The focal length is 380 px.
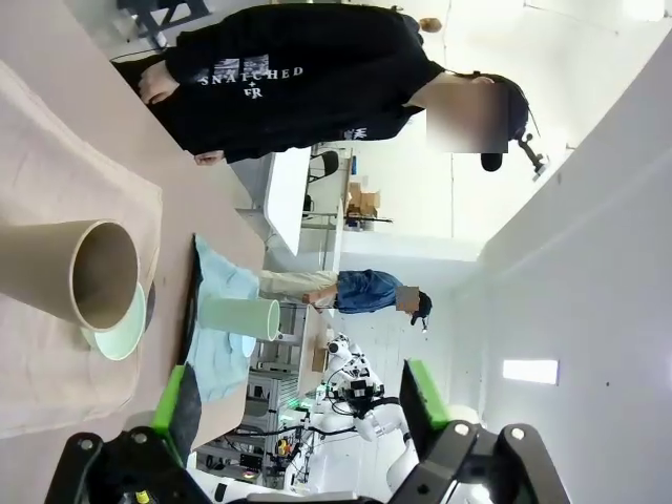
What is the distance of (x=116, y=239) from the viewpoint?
0.926 ft

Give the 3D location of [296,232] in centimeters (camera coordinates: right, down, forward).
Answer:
(-14.8, -12.9, 177.6)

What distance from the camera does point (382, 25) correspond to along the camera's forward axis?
0.691 metres

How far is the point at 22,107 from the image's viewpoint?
0.923 ft

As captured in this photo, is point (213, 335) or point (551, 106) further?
point (551, 106)

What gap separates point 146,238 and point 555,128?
4220 mm

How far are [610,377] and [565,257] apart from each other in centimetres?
100.5

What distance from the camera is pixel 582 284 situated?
7.058ft

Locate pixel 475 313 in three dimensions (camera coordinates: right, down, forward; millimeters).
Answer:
(1724, 625, 4216)

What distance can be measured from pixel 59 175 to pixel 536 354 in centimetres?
316.2

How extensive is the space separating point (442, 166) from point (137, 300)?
4.782 metres

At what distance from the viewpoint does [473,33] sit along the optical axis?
10.751 feet

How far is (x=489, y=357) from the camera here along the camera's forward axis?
3642 millimetres

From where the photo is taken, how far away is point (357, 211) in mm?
4407

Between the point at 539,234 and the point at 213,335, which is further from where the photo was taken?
the point at 539,234

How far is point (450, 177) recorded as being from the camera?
467.1 cm

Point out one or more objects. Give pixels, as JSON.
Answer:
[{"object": "mint bowl", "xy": [121, 327]}, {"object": "tan cup", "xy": [74, 273]}]

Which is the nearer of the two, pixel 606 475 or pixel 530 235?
pixel 606 475
